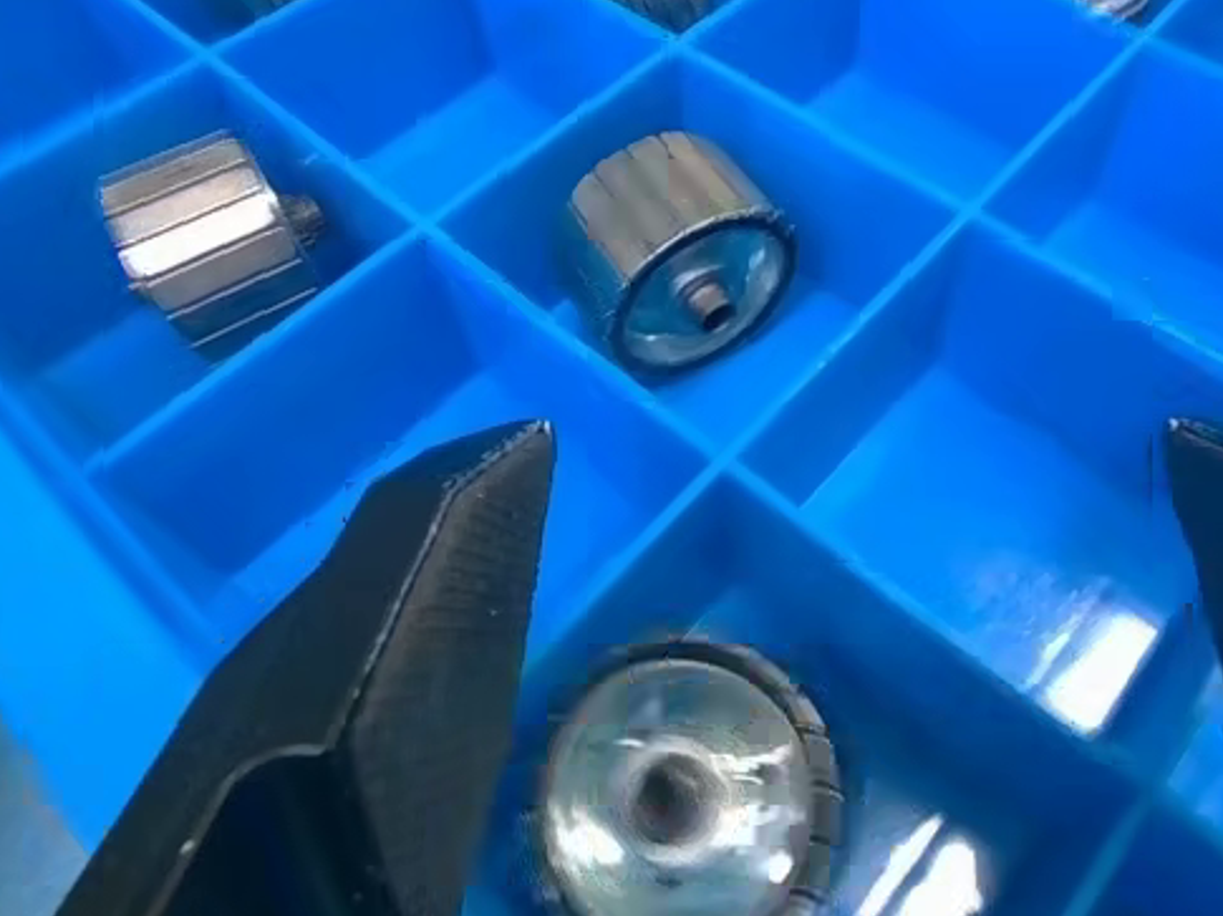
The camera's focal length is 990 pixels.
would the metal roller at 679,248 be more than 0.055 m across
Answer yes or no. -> No.
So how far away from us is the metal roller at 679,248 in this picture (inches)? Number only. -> 6
